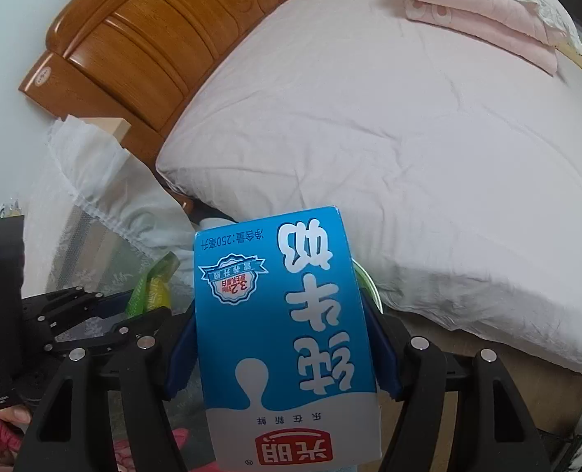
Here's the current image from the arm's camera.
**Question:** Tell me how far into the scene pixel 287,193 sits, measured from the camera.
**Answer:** 51.0 centimetres

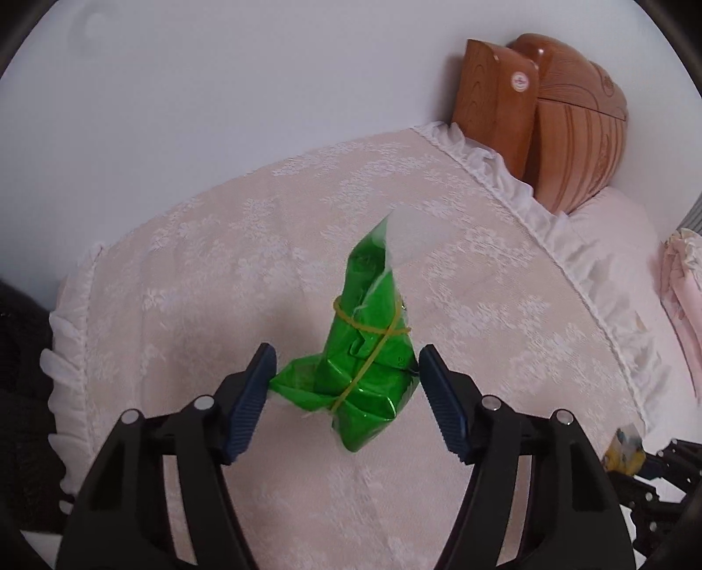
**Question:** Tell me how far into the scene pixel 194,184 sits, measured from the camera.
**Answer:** 31.5 centimetres

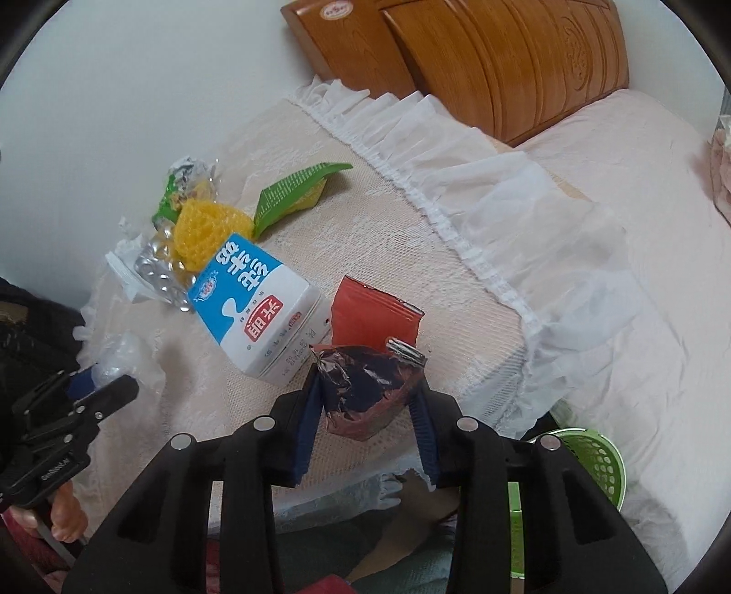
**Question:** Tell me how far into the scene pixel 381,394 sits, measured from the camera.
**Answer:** 10.0 centimetres

